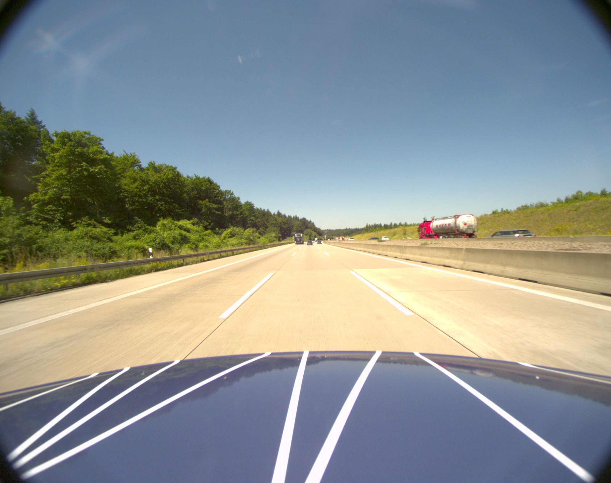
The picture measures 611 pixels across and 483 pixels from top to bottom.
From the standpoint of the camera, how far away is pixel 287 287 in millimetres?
7749

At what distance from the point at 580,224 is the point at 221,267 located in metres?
40.1

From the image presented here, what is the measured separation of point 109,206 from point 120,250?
29390mm

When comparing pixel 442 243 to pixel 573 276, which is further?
pixel 442 243

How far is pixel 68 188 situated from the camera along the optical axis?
80.8 feet

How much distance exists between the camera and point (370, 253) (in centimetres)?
2301

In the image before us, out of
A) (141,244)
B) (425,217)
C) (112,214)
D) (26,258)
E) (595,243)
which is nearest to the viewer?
(595,243)

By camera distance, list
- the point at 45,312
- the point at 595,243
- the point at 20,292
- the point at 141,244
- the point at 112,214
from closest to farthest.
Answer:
the point at 45,312, the point at 20,292, the point at 595,243, the point at 141,244, the point at 112,214

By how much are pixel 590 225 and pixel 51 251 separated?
48.7 meters

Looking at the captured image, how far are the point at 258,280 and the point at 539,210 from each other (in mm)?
46701

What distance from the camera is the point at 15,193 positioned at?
92.6ft

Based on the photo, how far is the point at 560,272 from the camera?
20.1 feet

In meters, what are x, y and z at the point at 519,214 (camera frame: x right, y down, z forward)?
(36.49, -4.96, 36.80)

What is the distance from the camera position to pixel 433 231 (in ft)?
120

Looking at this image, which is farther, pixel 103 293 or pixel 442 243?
pixel 442 243

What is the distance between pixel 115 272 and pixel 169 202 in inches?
1676

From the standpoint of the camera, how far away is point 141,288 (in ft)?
27.0

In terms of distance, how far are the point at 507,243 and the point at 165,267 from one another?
18.7m

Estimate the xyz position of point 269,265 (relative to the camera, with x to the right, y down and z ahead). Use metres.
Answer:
(-2.58, 1.49, 14.76)

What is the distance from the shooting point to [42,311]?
5612mm

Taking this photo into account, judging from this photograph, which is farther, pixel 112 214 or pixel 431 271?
pixel 112 214

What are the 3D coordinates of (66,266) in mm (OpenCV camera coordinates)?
(-10533, 974, 9412)

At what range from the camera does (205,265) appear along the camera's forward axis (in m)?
15.6
